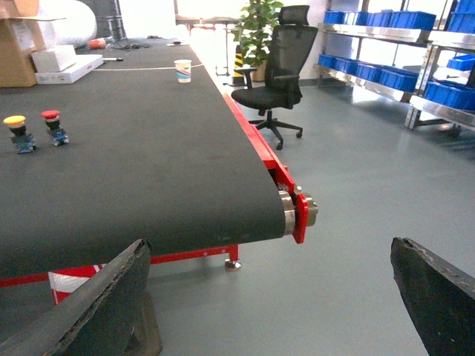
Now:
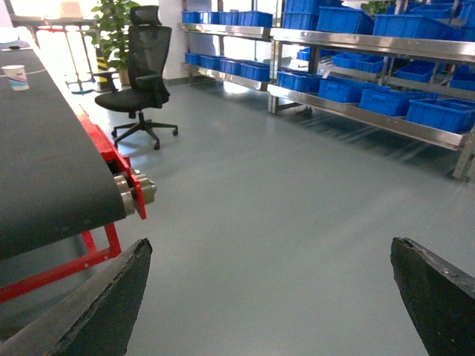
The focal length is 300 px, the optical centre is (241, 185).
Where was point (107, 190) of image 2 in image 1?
[272, 205]
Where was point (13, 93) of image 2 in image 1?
[179, 84]
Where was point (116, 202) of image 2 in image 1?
[279, 220]
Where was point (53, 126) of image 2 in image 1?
[213, 122]
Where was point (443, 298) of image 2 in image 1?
on the gripper
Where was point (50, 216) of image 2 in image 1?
[216, 223]
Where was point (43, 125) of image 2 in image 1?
[205, 120]
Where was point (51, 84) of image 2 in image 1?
[208, 79]
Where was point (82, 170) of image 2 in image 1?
[246, 177]
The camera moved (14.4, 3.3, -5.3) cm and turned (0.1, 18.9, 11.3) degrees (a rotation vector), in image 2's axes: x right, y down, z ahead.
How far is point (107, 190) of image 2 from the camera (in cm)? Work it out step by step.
Match in image 1: (272, 205)
Lens distortion: small
Without the rotation = (272, 205) rotated by (-0.1, -18.9, -11.3) degrees = (176, 209)
Parallax in x = 176 − 107 = 69 px
Pixels from centre = 176 − 241 = -65 px
Depth = (focal length × move right − pixels from centre × move ahead) ÷ parallax = (300 × 14.4 − (-65) × (-5.3)) ÷ 69 = (4320 − 344.5) ÷ 69 = 3975.5 ÷ 69 = 57.6 cm
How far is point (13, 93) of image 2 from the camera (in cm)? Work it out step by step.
Match in image 1: (179, 84)
Lens distortion: small
Without the rotation = (179, 84) rotated by (-0.1, -18.9, -11.3) degrees = (42, 96)
Parallax in x = 42 − 13 = 29 px
Pixels from centre = 42 − 241 = -199 px
Depth = (focal length × move right − pixels from centre × move ahead) ÷ parallax = (300 × 14.4 − (-199) × (-5.3)) ÷ 29 = (4320 − 1054.7) ÷ 29 = 3265.3 ÷ 29 = 112.6 cm
